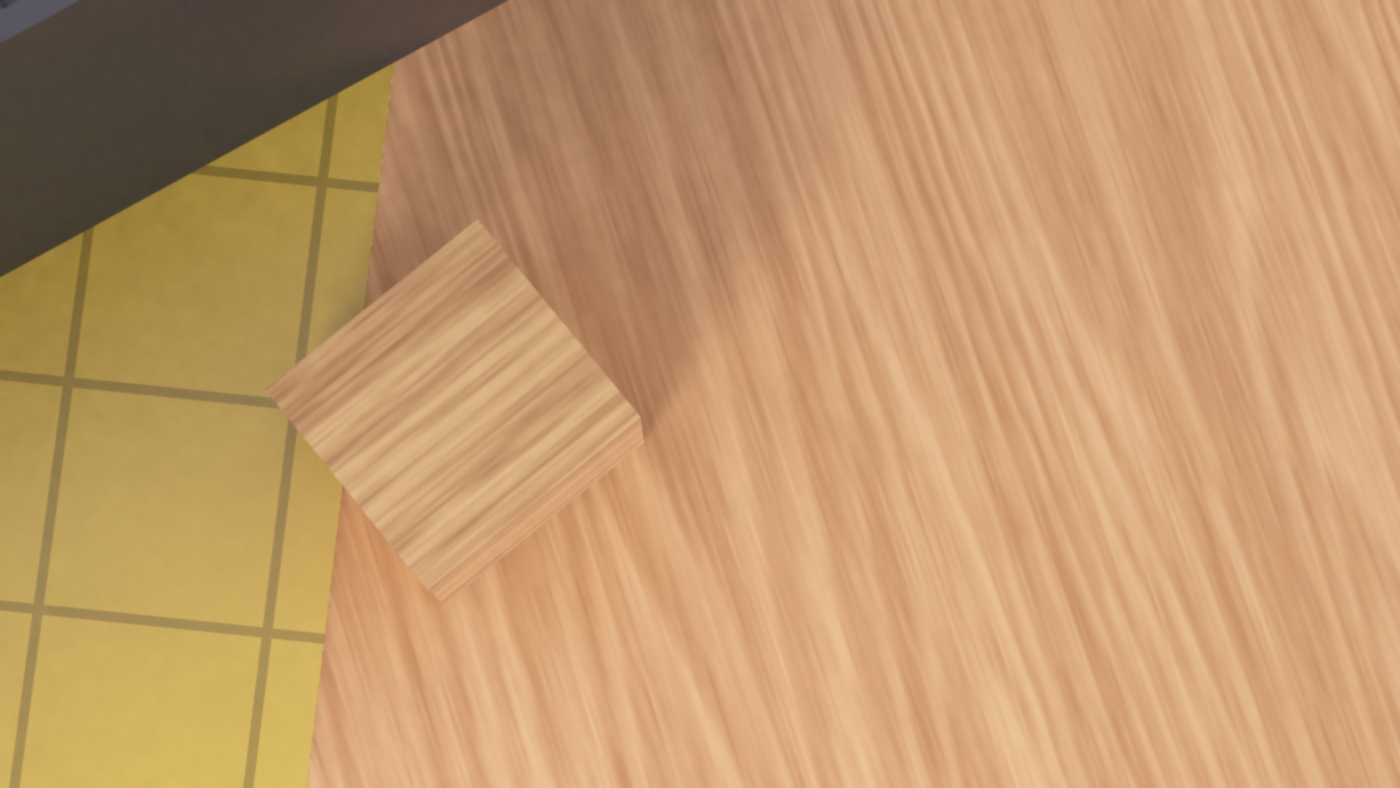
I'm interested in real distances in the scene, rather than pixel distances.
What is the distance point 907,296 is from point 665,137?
0.06 meters

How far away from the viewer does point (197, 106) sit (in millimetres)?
539

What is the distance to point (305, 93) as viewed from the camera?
1.861 ft

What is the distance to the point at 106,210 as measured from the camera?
22.43 inches

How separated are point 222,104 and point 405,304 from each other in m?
0.05

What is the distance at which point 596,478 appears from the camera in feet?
1.85

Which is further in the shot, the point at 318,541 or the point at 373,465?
the point at 318,541

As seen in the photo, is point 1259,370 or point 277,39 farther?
point 1259,370

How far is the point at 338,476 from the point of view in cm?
53.0

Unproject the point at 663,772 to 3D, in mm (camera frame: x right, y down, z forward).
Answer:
(-7, 72, 561)

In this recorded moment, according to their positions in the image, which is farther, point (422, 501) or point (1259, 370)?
point (1259, 370)

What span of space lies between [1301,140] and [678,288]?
0.413ft

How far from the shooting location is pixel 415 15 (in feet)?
1.83

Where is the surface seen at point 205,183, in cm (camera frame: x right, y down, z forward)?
(-9.7, -4.1, 57.6)

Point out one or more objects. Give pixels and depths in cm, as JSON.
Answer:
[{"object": "block", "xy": [459, 412], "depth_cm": 53.1}]

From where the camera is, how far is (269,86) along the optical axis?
21.69 inches

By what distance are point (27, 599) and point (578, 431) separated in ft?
0.38

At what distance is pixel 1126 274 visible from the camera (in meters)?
0.57
